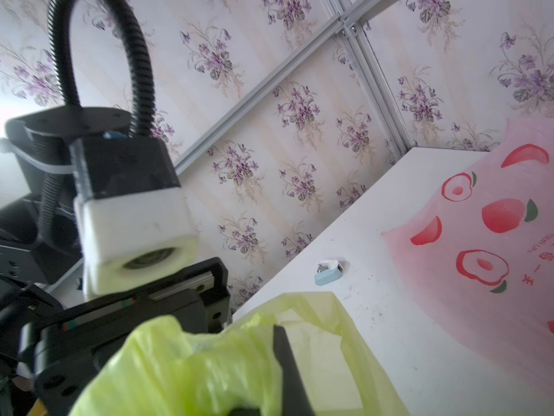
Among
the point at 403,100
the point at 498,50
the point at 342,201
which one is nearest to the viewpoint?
the point at 498,50

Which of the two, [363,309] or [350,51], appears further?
[350,51]

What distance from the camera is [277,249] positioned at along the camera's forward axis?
0.742 meters

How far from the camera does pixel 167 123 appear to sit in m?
0.567

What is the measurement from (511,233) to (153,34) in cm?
76.4

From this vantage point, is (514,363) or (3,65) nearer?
(514,363)

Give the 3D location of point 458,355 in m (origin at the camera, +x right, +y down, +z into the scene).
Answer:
(0.235, 0.179, 0.312)

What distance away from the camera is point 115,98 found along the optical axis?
0.520 meters

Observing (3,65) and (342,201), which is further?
(342,201)

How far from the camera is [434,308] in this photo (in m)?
0.363

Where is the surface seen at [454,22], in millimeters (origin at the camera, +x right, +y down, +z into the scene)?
(327, -320, 441)

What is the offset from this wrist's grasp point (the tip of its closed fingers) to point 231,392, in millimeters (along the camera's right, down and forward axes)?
(-9, -4, -33)

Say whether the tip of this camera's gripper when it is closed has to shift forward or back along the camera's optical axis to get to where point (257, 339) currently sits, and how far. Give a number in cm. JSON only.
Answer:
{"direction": "back", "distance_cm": 2.0}

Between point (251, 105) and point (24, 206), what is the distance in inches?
19.23

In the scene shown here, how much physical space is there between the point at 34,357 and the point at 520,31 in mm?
650

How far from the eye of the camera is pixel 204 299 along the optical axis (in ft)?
0.474

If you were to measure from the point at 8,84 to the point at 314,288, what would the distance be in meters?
0.772

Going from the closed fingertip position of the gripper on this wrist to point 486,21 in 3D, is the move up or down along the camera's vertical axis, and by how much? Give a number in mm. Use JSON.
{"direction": "up", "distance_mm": 344}

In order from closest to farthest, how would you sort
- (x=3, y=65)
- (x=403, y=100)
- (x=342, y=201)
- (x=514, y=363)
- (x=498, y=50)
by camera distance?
(x=514, y=363), (x=498, y=50), (x=3, y=65), (x=403, y=100), (x=342, y=201)

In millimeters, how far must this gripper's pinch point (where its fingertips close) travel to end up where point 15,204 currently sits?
223

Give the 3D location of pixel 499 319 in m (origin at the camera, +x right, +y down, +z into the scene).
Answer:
(0.285, 0.134, 0.311)

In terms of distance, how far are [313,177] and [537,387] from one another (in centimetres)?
55.2

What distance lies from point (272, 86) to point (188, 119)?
22.5 cm

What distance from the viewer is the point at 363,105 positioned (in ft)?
2.277

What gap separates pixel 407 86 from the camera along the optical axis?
61.3cm

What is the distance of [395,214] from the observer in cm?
56.0

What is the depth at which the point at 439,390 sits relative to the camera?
0.301 metres
